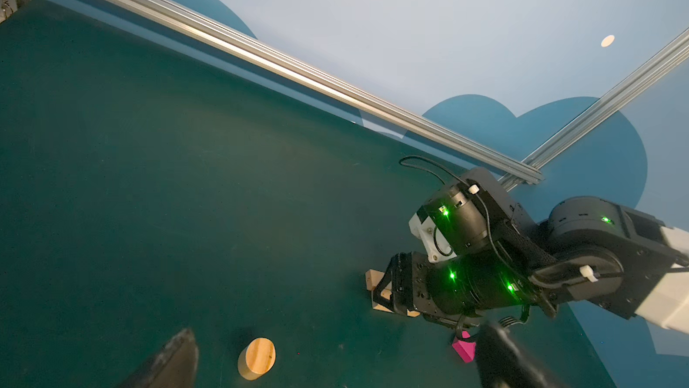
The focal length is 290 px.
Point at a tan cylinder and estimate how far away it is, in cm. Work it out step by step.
Position in the image: (255, 361)
Endpoints: (246, 347), (267, 370)
Size in the image = √((267 − 246)² + (370 − 347)²) = 31 px
Actual size ≈ 2.9 cm
Depth = focal length × actual size ÷ size in the image = 290 × 2.9 ÷ 31 = 27.1 cm
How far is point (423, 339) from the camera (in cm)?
42.1
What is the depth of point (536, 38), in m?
0.611
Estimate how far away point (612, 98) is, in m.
0.733
